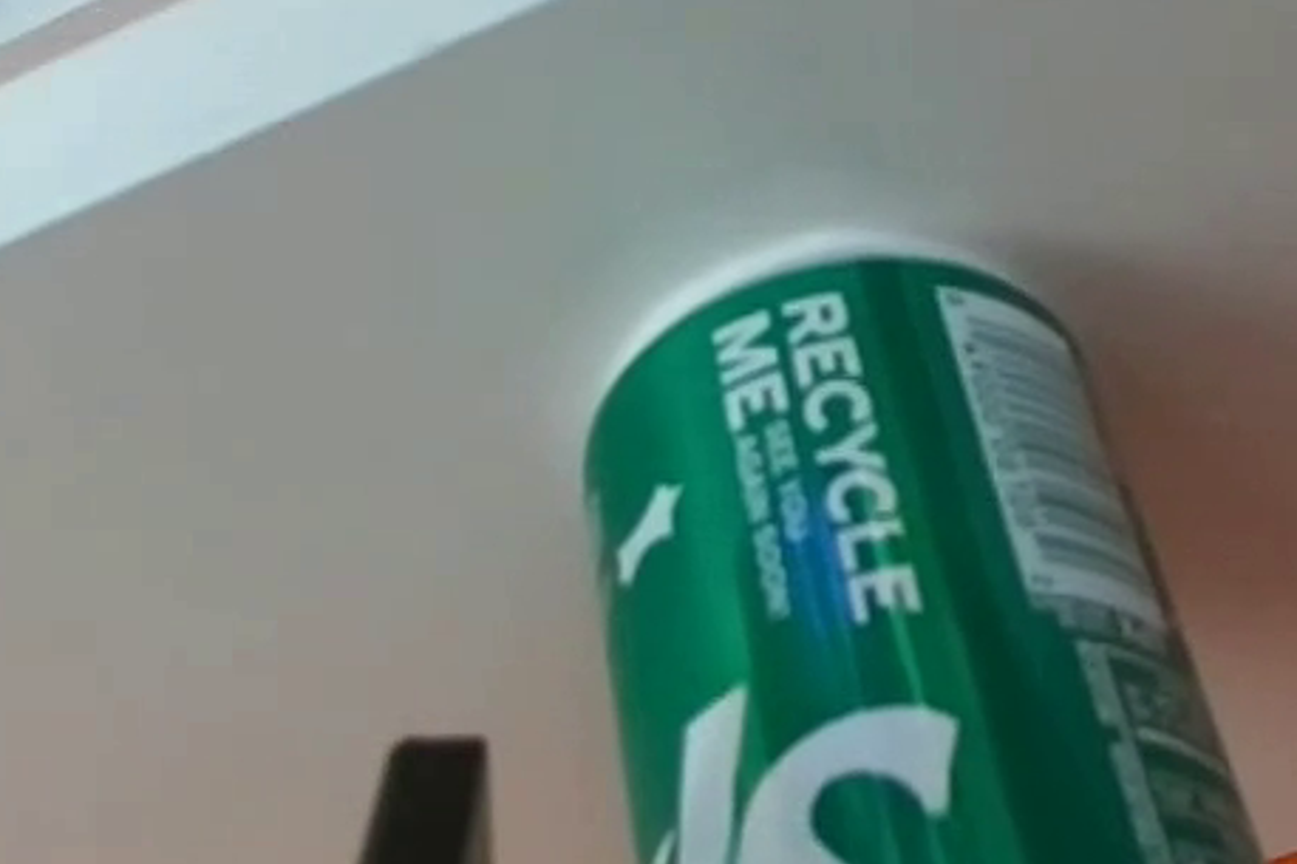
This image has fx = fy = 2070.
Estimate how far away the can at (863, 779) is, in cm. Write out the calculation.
Physical size: about 5.2 cm
Edge pixels: (628, 811), (1218, 732)
Size in pixels = sqrt((1218 - 628)^2 + (811 - 732)^2) = 595 px
Distance = focal length * physical size / size in pixels = 2070 * 5.2 / 595 = 18.1 cm
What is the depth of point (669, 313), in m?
0.215
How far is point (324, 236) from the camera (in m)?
0.203
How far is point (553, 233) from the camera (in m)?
0.206
